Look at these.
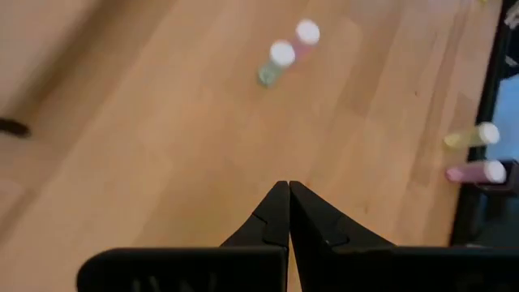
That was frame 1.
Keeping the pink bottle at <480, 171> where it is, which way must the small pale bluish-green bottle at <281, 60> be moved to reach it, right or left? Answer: right
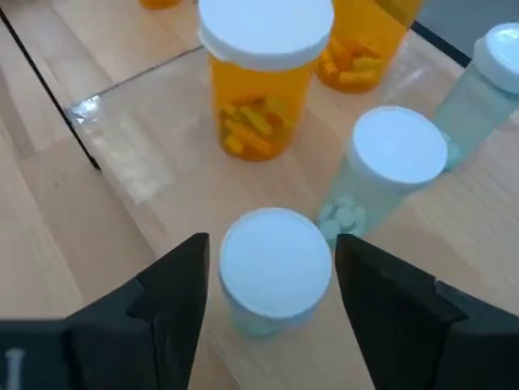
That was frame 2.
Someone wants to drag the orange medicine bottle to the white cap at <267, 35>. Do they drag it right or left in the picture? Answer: left
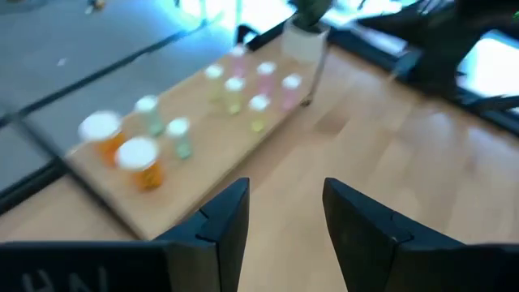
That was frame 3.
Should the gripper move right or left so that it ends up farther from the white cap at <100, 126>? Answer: right
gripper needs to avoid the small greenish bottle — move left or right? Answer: right
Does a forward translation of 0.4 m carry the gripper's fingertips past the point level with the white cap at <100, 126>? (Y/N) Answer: Y.
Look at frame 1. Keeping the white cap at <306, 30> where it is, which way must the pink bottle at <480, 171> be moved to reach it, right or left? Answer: left
